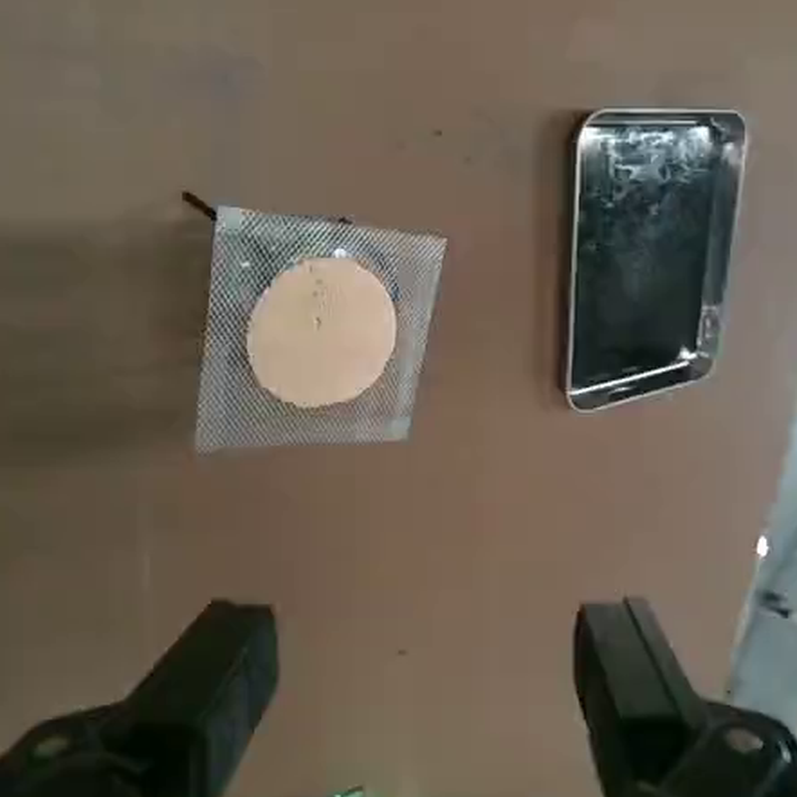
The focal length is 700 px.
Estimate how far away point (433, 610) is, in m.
0.654
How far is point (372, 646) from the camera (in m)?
0.629
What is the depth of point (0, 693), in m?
0.464
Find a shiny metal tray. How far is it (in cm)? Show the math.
Location: (657, 172)
Endpoints: (648, 393), (662, 111)
Size in pixels = √((662 − 648)² + (393 − 111)²) = 282 px
Real size ≈ 26.6 cm
Distance = focal length × real size ÷ size in pixels = 700 × 26.6 ÷ 282 = 66.0 cm
